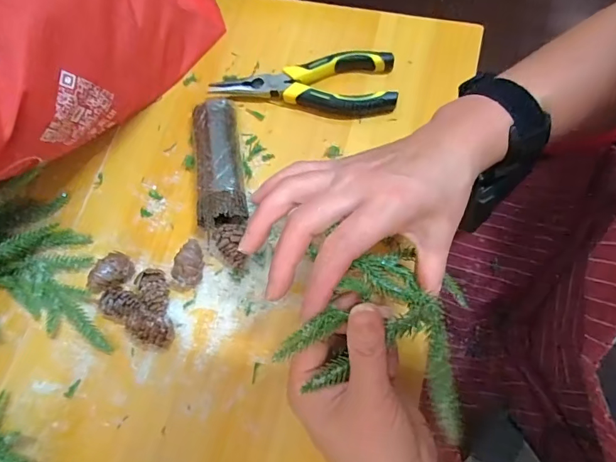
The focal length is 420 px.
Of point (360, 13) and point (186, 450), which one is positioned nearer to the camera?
point (186, 450)

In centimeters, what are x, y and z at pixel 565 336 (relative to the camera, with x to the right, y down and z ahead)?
(20.2, 8.2, 32.0)

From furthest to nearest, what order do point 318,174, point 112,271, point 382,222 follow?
point 112,271
point 318,174
point 382,222

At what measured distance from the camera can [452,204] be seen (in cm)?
23.8

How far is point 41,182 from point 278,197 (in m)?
0.260

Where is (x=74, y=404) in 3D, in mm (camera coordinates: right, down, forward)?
(-168, 125, 314)

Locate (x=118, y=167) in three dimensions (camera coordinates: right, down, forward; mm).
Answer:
(-164, -56, 378)

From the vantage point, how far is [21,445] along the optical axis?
0.311 meters

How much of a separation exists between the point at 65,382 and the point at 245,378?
134 millimetres

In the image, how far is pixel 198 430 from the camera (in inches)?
11.70

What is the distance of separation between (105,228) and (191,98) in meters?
0.138

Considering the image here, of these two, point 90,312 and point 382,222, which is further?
point 90,312

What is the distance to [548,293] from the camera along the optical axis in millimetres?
342

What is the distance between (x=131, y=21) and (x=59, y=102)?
8.8cm

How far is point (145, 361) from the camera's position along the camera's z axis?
31.7 cm

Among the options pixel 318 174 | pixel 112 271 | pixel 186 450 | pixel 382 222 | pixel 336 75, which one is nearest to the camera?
pixel 382 222

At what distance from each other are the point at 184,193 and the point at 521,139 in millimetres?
259

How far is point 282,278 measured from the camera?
233mm

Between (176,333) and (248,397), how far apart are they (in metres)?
0.072

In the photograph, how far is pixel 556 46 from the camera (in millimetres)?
278

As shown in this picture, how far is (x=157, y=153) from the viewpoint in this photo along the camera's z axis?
37.6 centimetres

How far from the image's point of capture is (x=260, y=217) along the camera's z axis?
240mm
